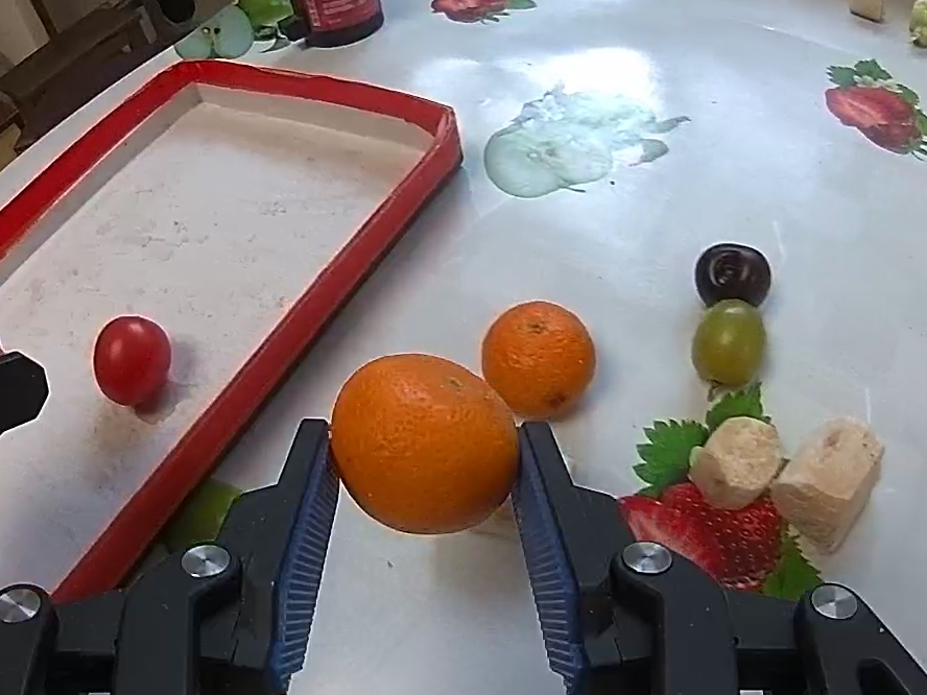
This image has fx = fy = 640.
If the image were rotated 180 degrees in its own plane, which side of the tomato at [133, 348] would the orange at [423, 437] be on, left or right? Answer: left
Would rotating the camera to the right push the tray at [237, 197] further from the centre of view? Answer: yes
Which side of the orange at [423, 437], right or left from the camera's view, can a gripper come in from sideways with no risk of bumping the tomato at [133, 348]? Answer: right
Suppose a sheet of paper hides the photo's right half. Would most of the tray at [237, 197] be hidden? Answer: no
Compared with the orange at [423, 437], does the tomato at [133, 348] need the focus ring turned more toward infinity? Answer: yes
